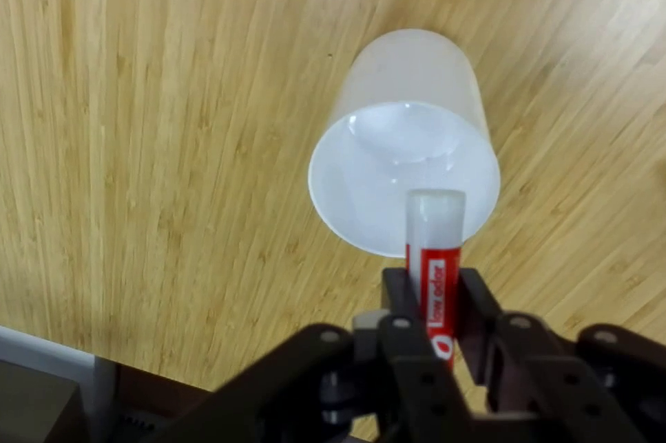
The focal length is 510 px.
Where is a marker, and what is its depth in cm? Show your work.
Position in the image: (436, 206)
Edge pixels: (409, 275), (457, 278)
Span in pixels = √((457 − 409)² + (278 − 275)²) = 48 px
True span ≈ 1.5 cm
Depth = focal length × true span ÷ span in pixels = 510 × 1.5 ÷ 48 = 15.9 cm
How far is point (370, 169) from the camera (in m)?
0.239
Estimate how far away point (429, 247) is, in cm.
15.6
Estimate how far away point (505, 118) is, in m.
0.264
